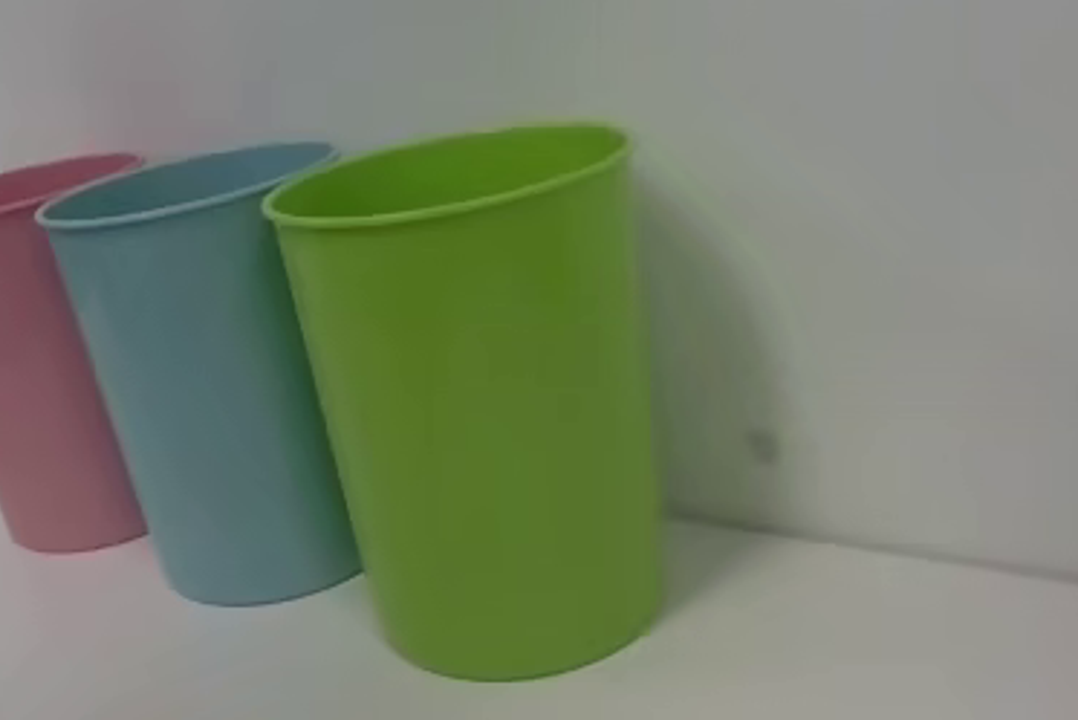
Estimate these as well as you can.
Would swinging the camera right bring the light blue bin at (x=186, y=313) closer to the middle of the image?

no

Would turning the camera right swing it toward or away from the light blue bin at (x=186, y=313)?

away from

